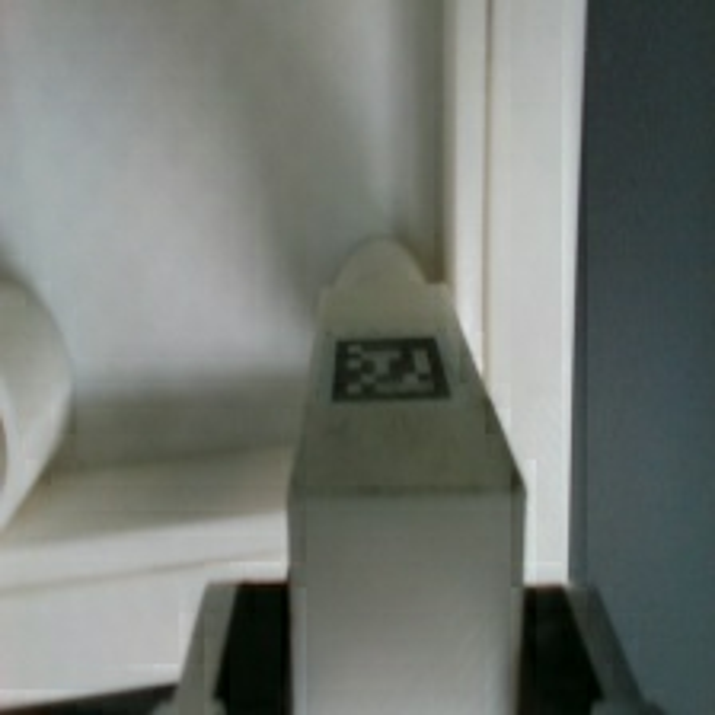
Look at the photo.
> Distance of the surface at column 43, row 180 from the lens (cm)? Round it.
15 centimetres
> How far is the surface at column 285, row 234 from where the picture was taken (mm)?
147 millimetres
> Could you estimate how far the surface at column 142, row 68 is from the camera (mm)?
140 millimetres
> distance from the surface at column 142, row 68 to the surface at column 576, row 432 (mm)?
143 millimetres
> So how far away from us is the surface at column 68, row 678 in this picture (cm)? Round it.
15 centimetres
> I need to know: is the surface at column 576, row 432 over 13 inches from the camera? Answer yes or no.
no
